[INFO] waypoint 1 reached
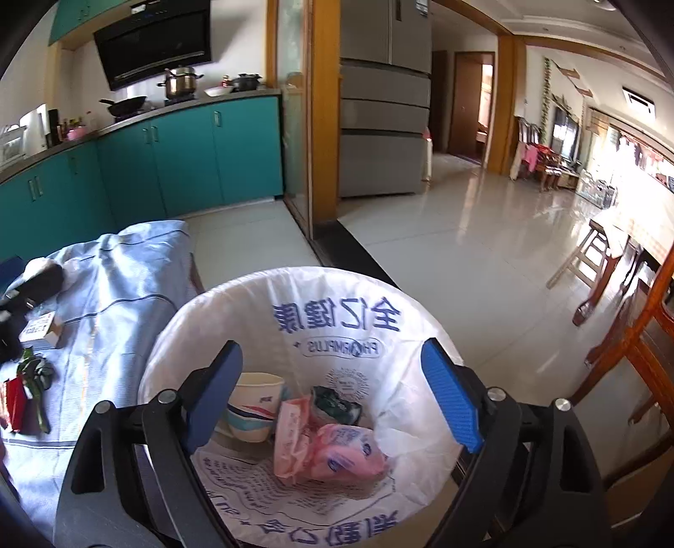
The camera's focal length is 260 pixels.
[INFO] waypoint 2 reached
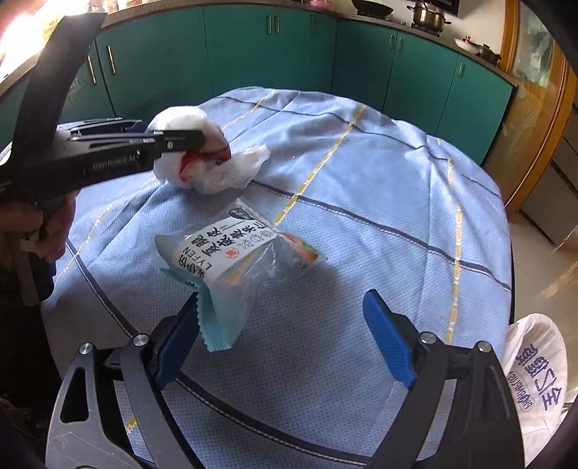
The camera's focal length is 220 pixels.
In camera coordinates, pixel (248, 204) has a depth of 19 cm.
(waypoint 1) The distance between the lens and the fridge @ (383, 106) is 145 cm.
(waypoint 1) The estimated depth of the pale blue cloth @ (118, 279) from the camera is 26 cm.
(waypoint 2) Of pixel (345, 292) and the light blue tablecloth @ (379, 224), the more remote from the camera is the light blue tablecloth @ (379, 224).
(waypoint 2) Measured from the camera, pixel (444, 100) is 99 cm away.
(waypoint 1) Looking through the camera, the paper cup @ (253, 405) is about 29 cm away.
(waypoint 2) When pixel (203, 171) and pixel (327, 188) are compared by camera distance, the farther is pixel (327, 188).
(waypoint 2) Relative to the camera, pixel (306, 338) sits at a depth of 12 cm.
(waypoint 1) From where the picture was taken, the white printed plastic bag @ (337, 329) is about 32 cm away.
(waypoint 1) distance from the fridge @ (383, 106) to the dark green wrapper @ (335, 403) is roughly 175 cm
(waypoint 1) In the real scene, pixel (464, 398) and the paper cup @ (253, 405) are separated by 29 cm, point to point.
